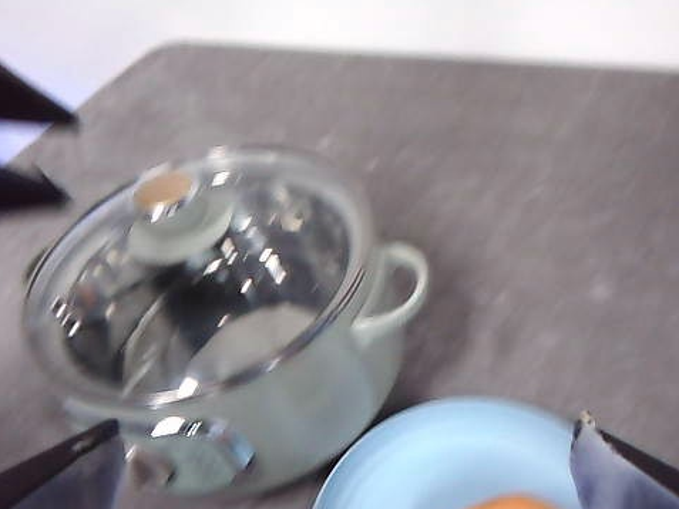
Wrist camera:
Operator: left/right distance from the fingertips to the lid at pixel x=194, y=279
I need it in metres. Format: JSON Use signs: + is right.
Robot: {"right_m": -0.130}
Operator: Which side of the fingers is the plate at pixel x=444, y=457 on, and how far over? I need it in metres. Format: JSON Count right as positive.
Robot: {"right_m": 0.065}
Operator: How far must I push the gripper forward so the fingertips line up with the lid at pixel x=194, y=279? I need it in metres. Format: JSON
Robot: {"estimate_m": 0.398}
Operator: Quick check: fingertips to the plate at pixel x=444, y=457, along the approach axis, how far? I need it in metres. Format: JSON
Robot: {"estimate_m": 0.256}
Operator: Am I supposed to move up or down in my camera frame to point at the plate at pixel x=444, y=457? Format: JSON
Robot: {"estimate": "down"}
